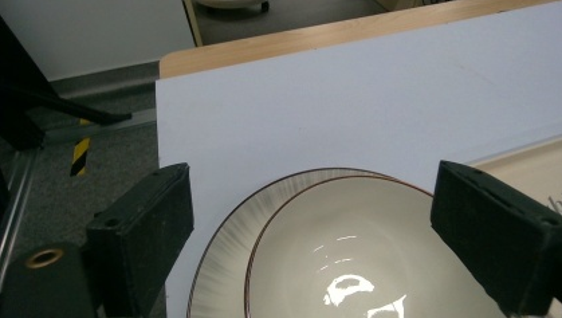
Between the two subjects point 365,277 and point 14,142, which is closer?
point 365,277

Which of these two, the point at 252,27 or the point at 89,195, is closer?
the point at 89,195

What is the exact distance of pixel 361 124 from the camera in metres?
0.289

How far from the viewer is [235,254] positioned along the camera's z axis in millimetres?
193

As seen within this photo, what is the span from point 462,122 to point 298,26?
59.43 inches

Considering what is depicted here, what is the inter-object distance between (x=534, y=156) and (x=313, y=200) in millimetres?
203

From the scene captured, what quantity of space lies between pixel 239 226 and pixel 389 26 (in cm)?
40.2

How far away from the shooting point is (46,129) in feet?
4.109

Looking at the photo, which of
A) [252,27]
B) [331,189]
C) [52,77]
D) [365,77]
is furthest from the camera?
[252,27]

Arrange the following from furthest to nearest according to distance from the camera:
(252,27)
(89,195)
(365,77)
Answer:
(252,27), (89,195), (365,77)

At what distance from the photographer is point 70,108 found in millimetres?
1120

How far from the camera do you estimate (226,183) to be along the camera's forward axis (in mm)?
249

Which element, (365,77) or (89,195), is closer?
(365,77)

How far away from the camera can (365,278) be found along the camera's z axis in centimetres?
19.1

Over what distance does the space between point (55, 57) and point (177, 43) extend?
18.82 inches

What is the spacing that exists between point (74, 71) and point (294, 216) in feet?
4.668

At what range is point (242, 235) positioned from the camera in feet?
0.648

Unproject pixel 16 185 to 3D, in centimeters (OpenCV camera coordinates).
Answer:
(-97.2, 9.9, 106.6)

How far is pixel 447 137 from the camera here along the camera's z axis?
0.274 meters

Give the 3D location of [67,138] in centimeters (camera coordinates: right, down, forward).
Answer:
(-90.6, -8.5, 123.0)

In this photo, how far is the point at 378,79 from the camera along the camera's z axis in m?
0.333

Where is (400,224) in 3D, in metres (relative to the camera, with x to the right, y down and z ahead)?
(0.085, 0.047, 0.205)

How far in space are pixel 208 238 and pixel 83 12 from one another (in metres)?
1.263
